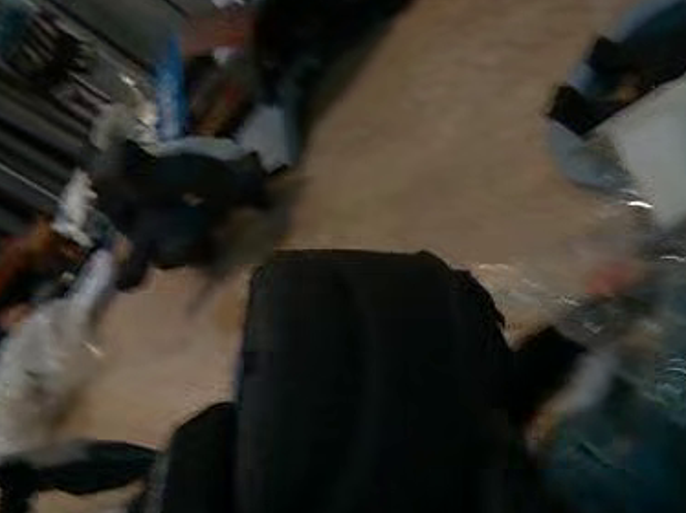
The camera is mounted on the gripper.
How far away from the viewer does point (200,510) sit (inches)? Leave out the unit.
Answer: 2.9
Compare point (630,385) with point (255,57): which one is closer to the camera?
Answer: point (630,385)
Camera-to-point (120,207) range (inches)? Leave out the unit.
Answer: 15.6
